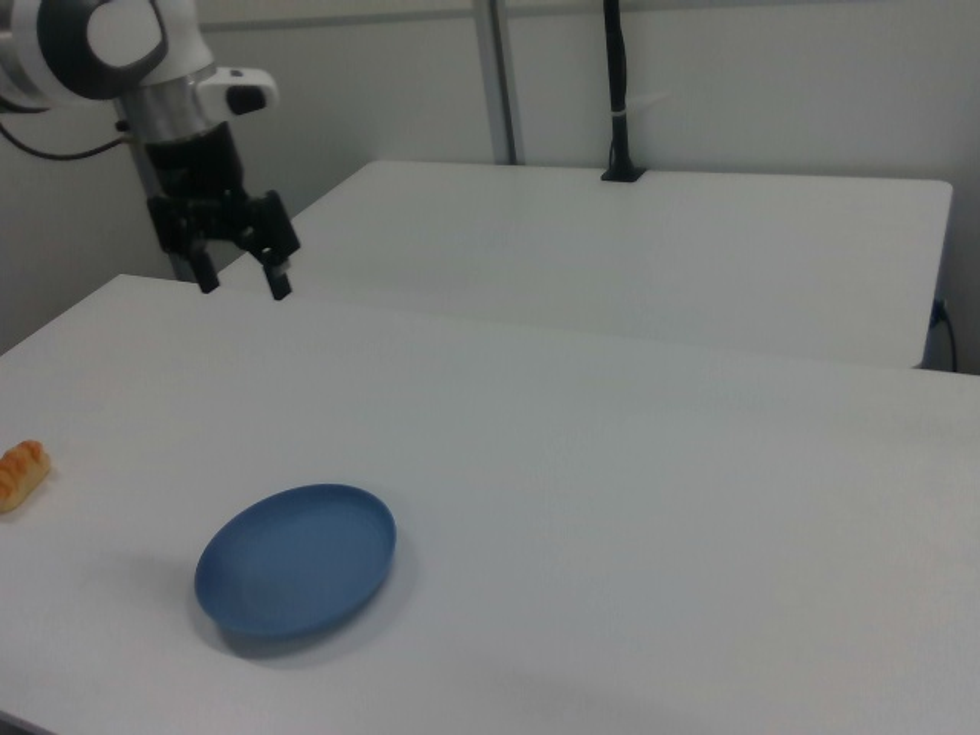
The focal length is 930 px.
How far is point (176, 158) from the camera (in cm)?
79.7
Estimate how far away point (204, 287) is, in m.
0.918
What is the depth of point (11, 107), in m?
0.718
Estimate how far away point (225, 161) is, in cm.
81.8
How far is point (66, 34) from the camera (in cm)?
65.4
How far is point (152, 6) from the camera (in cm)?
71.0
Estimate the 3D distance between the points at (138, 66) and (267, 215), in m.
0.166
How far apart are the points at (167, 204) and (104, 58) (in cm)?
21.8
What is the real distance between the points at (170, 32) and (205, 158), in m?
0.105
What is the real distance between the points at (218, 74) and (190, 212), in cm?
13.5
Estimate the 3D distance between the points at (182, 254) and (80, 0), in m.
0.286
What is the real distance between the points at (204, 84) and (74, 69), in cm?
12.6
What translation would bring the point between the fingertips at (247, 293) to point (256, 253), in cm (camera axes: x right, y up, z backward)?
2.3, 3.2, 5.7
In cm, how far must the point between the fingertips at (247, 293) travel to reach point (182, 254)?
7.1
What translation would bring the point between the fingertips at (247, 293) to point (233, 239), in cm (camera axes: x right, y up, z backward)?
0.3, 4.4, 6.1
